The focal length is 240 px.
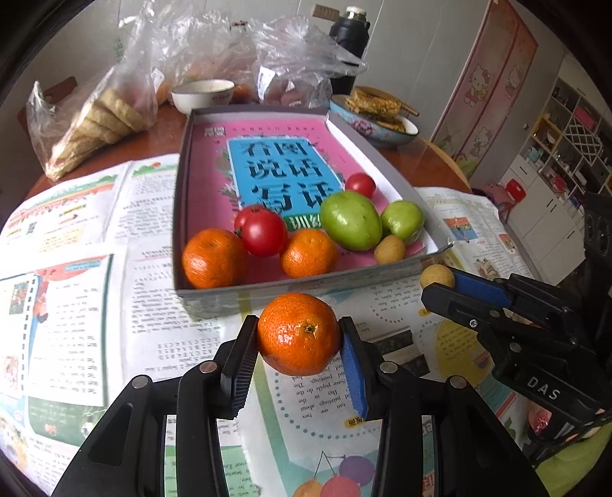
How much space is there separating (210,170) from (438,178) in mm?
388

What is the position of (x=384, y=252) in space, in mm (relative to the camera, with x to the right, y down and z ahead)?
(64, -7, 175)

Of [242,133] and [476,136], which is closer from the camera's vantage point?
[242,133]

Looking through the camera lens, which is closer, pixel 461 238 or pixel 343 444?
pixel 343 444

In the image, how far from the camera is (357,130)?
35.2cm

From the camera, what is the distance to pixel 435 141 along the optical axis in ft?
4.593

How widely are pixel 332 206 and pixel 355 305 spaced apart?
7.9cm

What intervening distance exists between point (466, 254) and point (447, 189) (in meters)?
0.141

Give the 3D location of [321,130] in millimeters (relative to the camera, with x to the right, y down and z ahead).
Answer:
(32, -212, 338)

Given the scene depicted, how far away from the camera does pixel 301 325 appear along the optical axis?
95 millimetres

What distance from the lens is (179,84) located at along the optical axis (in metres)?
0.311

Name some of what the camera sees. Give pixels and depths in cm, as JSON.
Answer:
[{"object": "tangerine", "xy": [299, 333], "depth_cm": 9.4}, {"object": "box", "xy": [306, 285], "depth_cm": 14.2}]

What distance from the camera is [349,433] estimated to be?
0.389 ft

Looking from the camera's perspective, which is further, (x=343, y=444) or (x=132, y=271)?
(x=132, y=271)

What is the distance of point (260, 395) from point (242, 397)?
0.056 metres

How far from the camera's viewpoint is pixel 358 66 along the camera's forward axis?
34.3 centimetres

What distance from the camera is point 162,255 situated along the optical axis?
0.169 m

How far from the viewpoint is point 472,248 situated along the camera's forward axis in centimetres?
26.3
